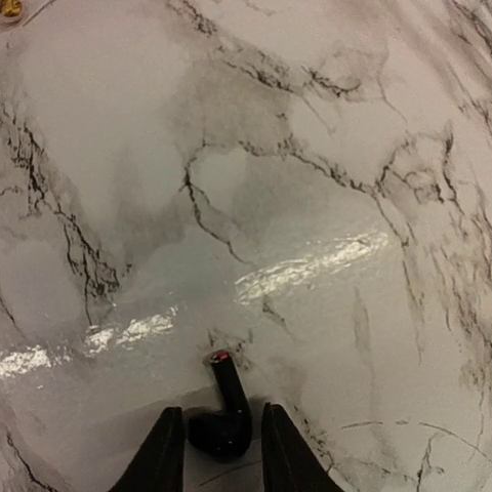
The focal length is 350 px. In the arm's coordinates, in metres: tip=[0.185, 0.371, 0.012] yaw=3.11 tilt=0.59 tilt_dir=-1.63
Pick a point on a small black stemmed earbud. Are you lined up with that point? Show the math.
Small black stemmed earbud: pixel (220, 435)
Where the gripper would land: (223, 422)
Error right in the image ~ -0.002 m
Error up in the image ~ -0.003 m
Image right, in the arm's axes = (cos(yaw), sin(yaw)) = (cos(3.11), sin(3.11)) = (-1.000, 0.032)
Image up, in the arm's axes = (-sin(yaw), cos(yaw)) = (-0.032, -1.000)
Move = error right * image right + error up * image up = -0.002 * (-1.000, 0.032) + (-0.003) * (-0.032, -1.000) = (0.002, 0.003) m
Target = tip + move = (0.185, 0.371) + (0.002, 0.003) = (0.187, 0.374) m
Distance to move = sqrt(0.002**2 + 0.003**2) = 0.004 m
Lined up (within 0.02 m)? 0.004 < 0.02, so yes
